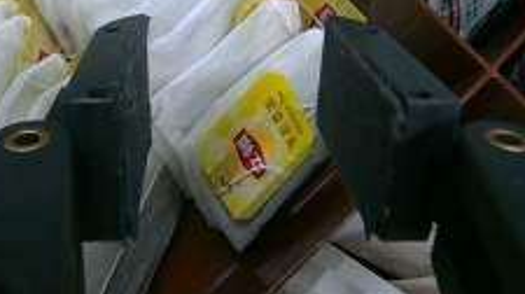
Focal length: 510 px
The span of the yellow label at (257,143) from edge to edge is 3.0 cm.
